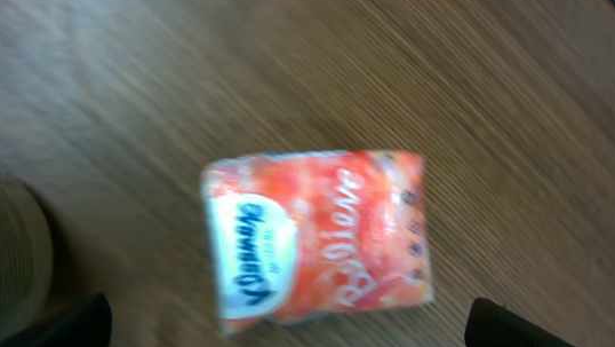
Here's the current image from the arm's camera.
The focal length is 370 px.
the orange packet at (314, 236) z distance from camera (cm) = 11.4
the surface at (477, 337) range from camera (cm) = 9.1
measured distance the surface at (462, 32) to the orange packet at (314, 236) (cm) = 12.3
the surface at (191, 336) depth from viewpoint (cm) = 12.9
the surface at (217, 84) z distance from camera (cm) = 14.1
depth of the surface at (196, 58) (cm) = 13.9
